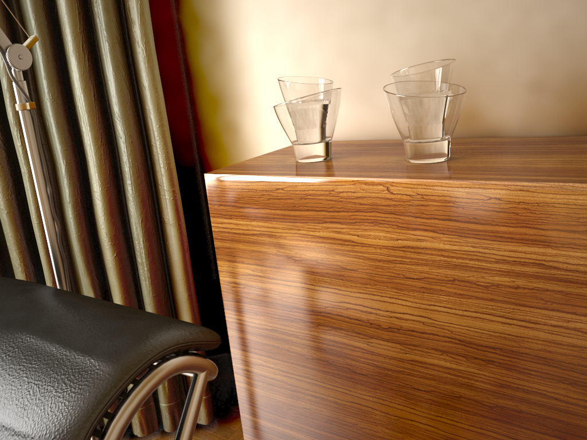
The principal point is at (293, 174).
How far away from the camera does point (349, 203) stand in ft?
3.08

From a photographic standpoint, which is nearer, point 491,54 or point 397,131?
point 491,54

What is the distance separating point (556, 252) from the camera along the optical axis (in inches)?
29.8

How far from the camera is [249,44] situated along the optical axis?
5.01ft

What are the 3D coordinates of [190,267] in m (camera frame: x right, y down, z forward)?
(-0.32, 0.29, 1.57)

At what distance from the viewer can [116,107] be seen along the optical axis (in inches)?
57.3

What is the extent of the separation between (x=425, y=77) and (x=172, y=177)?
864 mm

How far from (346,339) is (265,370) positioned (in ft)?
0.85

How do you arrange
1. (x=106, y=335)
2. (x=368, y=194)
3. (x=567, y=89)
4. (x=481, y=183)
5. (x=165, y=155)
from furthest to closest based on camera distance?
(x=165, y=155) → (x=567, y=89) → (x=368, y=194) → (x=481, y=183) → (x=106, y=335)

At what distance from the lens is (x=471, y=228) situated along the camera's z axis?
0.82 meters

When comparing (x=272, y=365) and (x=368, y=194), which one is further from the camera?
(x=272, y=365)

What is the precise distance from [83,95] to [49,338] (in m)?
0.93

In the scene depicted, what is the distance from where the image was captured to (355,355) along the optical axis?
101cm

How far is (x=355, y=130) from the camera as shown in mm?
1392

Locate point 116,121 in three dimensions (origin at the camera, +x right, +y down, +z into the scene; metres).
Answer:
(-0.51, -0.15, 1.47)

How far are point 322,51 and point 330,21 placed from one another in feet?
0.27

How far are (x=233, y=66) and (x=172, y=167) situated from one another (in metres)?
0.37

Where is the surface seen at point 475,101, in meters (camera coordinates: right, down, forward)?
(0.43, -0.17, 1.20)

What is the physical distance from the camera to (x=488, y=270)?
0.82m

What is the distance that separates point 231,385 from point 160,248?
62cm

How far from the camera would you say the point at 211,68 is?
1629mm

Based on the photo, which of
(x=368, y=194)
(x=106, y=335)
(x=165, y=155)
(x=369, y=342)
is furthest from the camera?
(x=165, y=155)

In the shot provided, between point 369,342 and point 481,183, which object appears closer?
point 481,183
